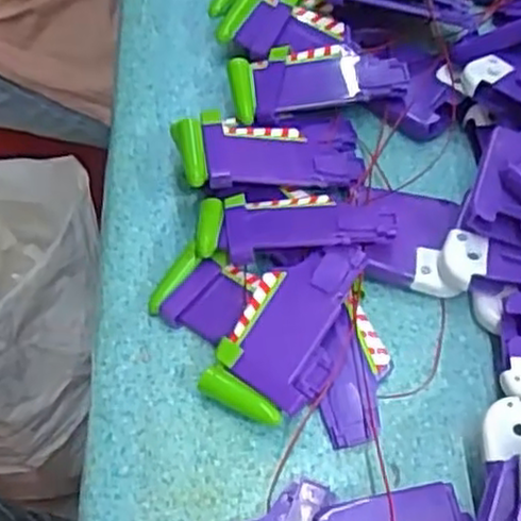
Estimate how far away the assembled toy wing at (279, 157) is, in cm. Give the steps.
Endpoints: (178, 155), (360, 155)
Actual size ≈ 9.0 cm
Apparent size = 360 − 178 = 182 px
Focal length ≈ 770 px
Distance from the camera = focal length × actual size / apparent size = 770 × 9.0 / 182 = 38.1 cm
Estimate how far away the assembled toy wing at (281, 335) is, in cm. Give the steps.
Endpoints: (338, 248), (244, 418)
Actual size ≈ 8.5 cm
Apparent size = √((338 − 244)² + (418 − 248)²) = 194 px
Distance from the camera = focal length × actual size / apparent size = 770 × 8.5 / 194 = 33.7 cm
